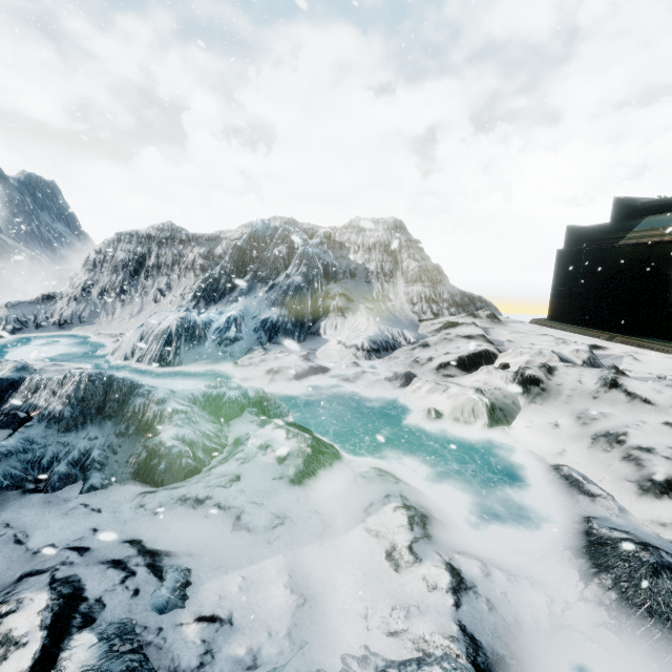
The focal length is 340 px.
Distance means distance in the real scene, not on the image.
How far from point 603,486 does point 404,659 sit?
3.64 metres

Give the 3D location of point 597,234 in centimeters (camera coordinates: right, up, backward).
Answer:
(942, 364, -1208)

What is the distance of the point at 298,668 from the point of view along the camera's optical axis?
238cm

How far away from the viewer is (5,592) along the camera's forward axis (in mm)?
2646

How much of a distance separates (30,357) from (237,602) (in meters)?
12.6

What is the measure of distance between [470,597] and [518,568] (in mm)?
818

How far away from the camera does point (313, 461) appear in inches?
187

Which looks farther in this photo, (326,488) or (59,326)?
(59,326)

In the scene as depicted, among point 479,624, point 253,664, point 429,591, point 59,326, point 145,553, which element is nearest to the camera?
point 253,664

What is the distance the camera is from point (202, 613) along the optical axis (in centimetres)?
267

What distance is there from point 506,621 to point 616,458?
10.6ft

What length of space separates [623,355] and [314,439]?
8.12 meters

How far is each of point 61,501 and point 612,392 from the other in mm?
8300

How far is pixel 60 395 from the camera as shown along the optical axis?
4930 mm

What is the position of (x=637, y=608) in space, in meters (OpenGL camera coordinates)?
(2.54, -2.29, -2.83)

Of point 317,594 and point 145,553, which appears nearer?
point 317,594

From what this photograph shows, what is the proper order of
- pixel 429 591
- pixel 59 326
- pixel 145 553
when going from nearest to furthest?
pixel 429 591
pixel 145 553
pixel 59 326

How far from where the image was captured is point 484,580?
3.11 meters

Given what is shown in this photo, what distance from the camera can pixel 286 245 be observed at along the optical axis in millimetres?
16234

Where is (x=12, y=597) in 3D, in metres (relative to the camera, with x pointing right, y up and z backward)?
(-2.46, -1.99, -2.55)

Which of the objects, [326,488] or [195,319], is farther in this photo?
[195,319]

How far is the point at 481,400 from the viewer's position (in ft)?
20.6

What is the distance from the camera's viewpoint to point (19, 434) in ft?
14.7
